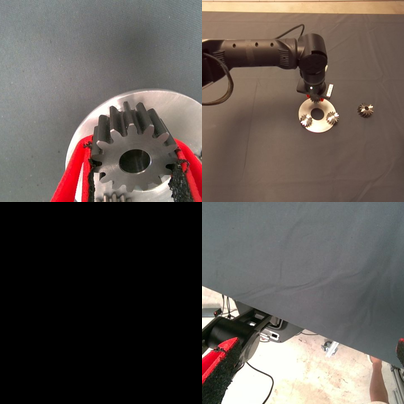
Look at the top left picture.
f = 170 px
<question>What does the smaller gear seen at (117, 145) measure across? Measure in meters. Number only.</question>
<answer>0.038</answer>
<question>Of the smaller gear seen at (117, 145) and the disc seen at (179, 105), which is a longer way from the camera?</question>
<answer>disc</answer>
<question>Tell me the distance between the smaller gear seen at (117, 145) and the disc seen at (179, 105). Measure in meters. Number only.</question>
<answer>0.072</answer>
